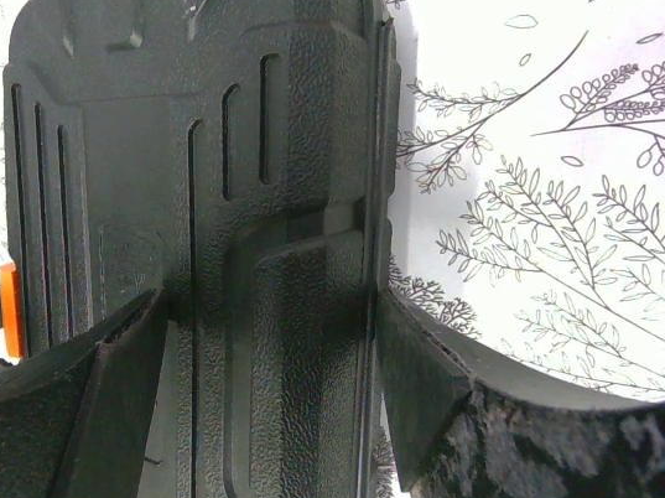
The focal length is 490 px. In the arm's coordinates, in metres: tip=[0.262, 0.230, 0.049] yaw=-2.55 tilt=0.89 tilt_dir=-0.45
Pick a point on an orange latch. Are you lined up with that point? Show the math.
Orange latch: pixel (9, 278)
Spot straight below the gripper: (270, 300)
Error right in the image ≈ -0.106 m
Error up in the image ≈ -0.002 m
Image right, in the arm's axes = (cos(yaw), sin(yaw)) = (cos(-2.55), sin(-2.55)) = (-0.830, -0.558)
Image up, in the arm's axes = (-sin(yaw), cos(yaw)) = (0.558, -0.830)
Move = error right · image right + error up · image up = -0.106 · (-0.830, -0.558) + (-0.002) · (0.558, -0.830) = (0.087, 0.061) m
New position = tip + move = (0.262, 0.230) + (0.087, 0.061) = (0.349, 0.291) m
Distance to move = √(0.087² + 0.061²) = 0.106 m
Lined up (within 0.02 m)? 0.106 ≥ 0.02, so no
